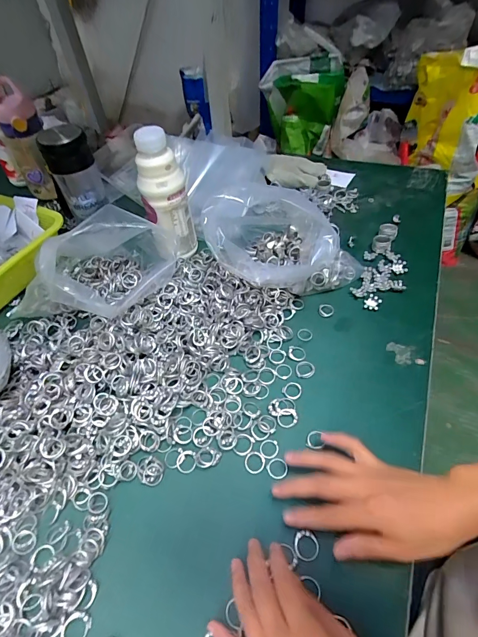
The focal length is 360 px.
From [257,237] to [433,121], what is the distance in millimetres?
1240

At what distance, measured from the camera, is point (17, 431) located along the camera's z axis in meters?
0.379

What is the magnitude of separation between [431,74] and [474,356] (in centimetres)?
99.0

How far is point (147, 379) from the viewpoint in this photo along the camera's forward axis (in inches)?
16.33

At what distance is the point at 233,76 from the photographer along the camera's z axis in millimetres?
668

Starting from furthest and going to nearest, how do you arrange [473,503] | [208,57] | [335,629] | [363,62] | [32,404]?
[363,62] > [208,57] > [32,404] > [473,503] > [335,629]

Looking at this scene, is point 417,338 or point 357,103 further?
point 357,103

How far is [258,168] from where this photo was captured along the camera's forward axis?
0.695 meters

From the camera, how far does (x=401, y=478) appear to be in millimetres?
309

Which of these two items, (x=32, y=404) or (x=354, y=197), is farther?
(x=354, y=197)

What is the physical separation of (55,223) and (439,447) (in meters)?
1.128

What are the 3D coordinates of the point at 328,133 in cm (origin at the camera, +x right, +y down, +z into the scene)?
(38.8, -80.3, 155.5)

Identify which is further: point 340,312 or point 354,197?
point 354,197

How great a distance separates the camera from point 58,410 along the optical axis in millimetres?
397

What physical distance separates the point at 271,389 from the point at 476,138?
1.385 m

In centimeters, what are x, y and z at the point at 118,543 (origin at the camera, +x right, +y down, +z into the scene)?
(-11.2, 21.0, 33.4)

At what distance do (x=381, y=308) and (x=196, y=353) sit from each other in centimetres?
25.9

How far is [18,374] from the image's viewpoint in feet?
1.456

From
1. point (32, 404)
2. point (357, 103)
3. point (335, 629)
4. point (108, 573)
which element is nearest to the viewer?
point (335, 629)

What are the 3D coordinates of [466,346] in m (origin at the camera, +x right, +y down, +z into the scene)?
(0.838, 0.102, 1.321)

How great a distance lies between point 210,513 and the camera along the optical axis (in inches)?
13.71

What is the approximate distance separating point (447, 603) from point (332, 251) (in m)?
0.352

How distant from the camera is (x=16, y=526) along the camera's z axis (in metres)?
0.343
